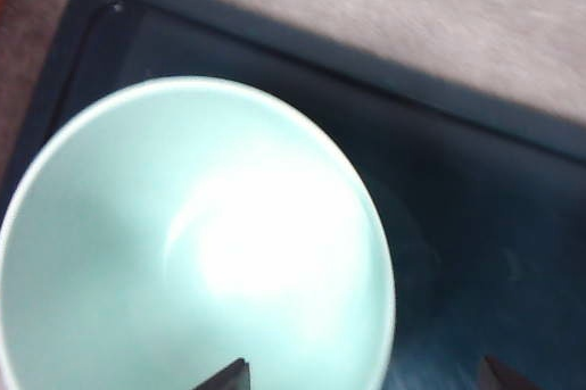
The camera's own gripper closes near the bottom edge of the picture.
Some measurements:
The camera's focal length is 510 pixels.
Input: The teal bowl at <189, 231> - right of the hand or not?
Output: No.
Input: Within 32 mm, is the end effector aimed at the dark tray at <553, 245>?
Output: No.
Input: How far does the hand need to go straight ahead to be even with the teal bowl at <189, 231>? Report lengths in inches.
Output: Roughly 3.2 in.
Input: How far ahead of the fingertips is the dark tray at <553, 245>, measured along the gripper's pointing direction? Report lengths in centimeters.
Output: Roughly 6.1 cm.
